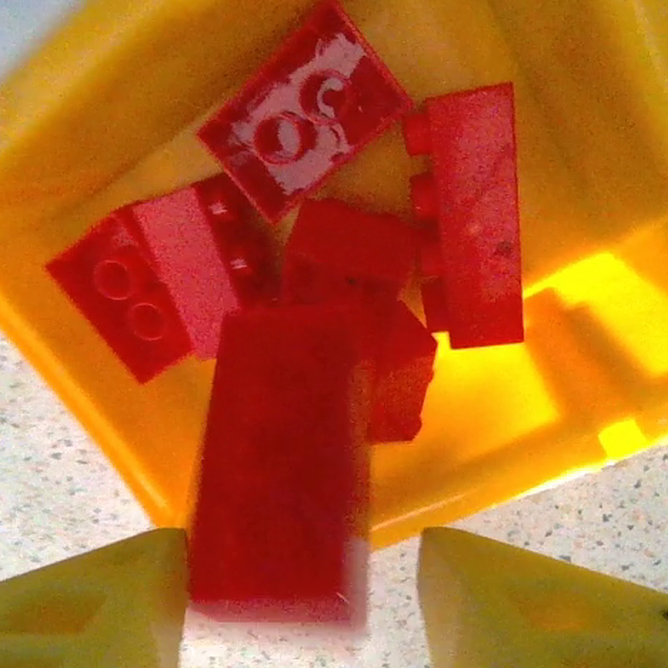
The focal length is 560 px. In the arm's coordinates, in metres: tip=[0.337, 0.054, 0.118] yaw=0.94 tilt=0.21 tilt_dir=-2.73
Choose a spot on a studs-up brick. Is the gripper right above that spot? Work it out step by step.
Studs-up brick: pixel (279, 553)
Where the gripper would land: (303, 555)
Error right in the picture: about -0.003 m
Error up in the picture: about 0.001 m
Picture right, in the arm's axes = (cos(yaw), sin(yaw)) = (cos(0.94), sin(0.94)) = (0.590, 0.808)
Picture up, in the arm's axes = (-sin(yaw), cos(yaw)) = (-0.808, 0.590)
Move = error right * picture right + error up * picture up = -0.003 * (0.590, 0.808) + 0.001 * (-0.808, 0.590) = (-0.003, -0.002) m
New position = tip + move = (0.337, 0.054) + (-0.003, -0.002) = (0.334, 0.052) m
Distance to move = sqrt((-0.003)^2 + (-0.002)^2) = 0.004 m
Lined up (within 0.02 m)? 0.004 < 0.02, so yes
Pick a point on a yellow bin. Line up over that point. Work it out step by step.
Yellow bin: pixel (630, 360)
Where the gripper would land: (303, 555)
Error right in the picture: about 0.061 m
Error up in the picture: about 0.023 m
Picture right, in the arm's axes = (cos(yaw), sin(yaw)) = (cos(0.94), sin(0.94)) = (0.590, 0.808)
Picture up, in the arm's axes = (-sin(yaw), cos(yaw)) = (-0.808, 0.590)
Move = error right * picture right + error up * picture up = 0.061 * (0.590, 0.808) + 0.023 * (-0.808, 0.590) = (0.017, 0.063) m
New position = tip + move = (0.337, 0.054) + (0.017, 0.063) = (0.354, 0.117) m
Distance to move = sqrt(0.017^2 + 0.063^2) = 0.065 m
Already lined up (within 0.02 m)? 0.065 >= 0.02, so no
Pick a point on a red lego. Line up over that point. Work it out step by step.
Red lego: pixel (326, 96)
Where the gripper would land: (303, 555)
Error right in the picture: about -0.007 m, ignoring height (the point only appears right of the landing spot because of the viewpoint)
Error up in the picture: about 0.075 m
Picture right, in the arm's axes = (cos(yaw), sin(yaw)) = (cos(0.94), sin(0.94)) = (0.590, 0.808)
Picture up, in the arm's axes = (-sin(yaw), cos(yaw)) = (-0.808, 0.590)
Move = error right * picture right + error up * picture up = -0.007 * (0.590, 0.808) + 0.075 * (-0.808, 0.590) = (-0.065, 0.039) m
New position = tip + move = (0.337, 0.054) + (-0.065, 0.039) = (0.272, 0.093) m
Distance to move = sqrt((-0.065)^2 + 0.039^2) = 0.076 m
Already lined up (within 0.02 m)? 0.076 >= 0.02, so no
